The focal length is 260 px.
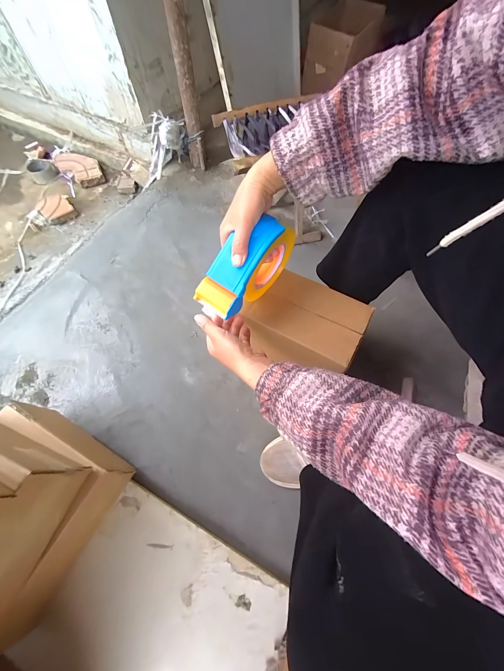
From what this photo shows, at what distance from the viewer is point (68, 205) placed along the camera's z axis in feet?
2.923

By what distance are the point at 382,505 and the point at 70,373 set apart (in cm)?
69.6

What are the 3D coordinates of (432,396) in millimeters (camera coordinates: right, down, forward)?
(451, 152, 644)

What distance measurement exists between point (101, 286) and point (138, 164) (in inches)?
20.17

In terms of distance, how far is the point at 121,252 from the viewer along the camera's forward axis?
78.5cm

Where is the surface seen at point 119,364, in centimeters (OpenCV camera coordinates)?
(-33.1, 7.2, 64.1)

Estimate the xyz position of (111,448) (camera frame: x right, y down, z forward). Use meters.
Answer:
(-0.298, 0.241, 0.546)

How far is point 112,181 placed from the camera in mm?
989

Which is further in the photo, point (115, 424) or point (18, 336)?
point (18, 336)

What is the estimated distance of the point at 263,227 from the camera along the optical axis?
1.176 ft

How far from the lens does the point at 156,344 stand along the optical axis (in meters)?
0.671

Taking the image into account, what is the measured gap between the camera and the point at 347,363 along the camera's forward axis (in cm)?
40.5

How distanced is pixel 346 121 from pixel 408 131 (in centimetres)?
7.0

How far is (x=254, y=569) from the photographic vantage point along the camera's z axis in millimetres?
465

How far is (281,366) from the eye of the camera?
32.1 centimetres

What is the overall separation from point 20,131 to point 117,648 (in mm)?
1711

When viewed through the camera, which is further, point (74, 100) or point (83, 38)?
point (74, 100)

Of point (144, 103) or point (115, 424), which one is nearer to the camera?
point (115, 424)

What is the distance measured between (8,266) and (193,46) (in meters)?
0.911

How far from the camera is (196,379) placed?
630 mm

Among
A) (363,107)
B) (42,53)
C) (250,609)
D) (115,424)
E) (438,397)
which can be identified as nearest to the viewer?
(363,107)

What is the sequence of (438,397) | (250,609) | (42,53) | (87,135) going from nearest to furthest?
(250,609), (438,397), (42,53), (87,135)
